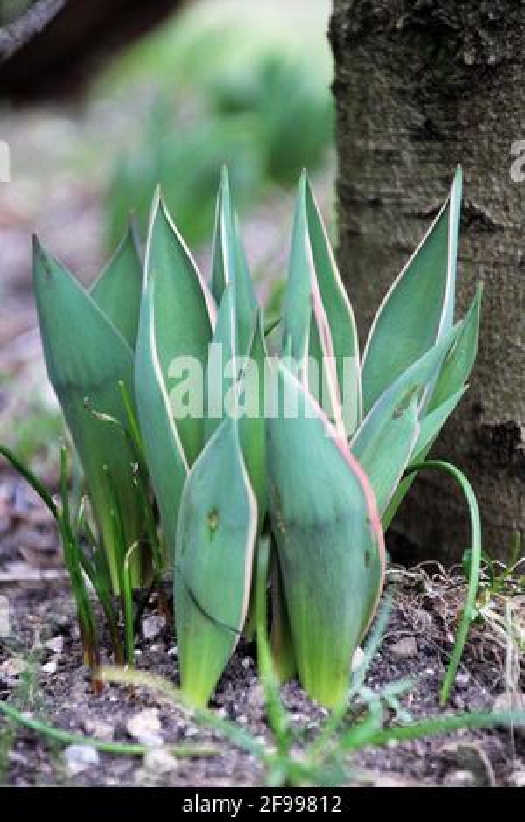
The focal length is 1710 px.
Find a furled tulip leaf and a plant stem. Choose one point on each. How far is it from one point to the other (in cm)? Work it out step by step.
Furled tulip leaf: at (90, 396), depth: about 58.3 cm
Plant stem: at (471, 571), depth: about 53.8 cm
Difference in the image plane: about 13.7 cm
Depth difference = 58.3 - 53.8 = 4.5 cm
Distance = sqrt(difference in the image plane^2 + depth difference^2) = sqrt(13.7^2 + 4.5^2) = 14.4 cm
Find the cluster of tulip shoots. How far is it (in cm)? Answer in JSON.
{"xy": [240, 453], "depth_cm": 49.1}
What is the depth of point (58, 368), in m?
0.58
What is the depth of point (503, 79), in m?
0.60
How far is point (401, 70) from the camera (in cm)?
62.8
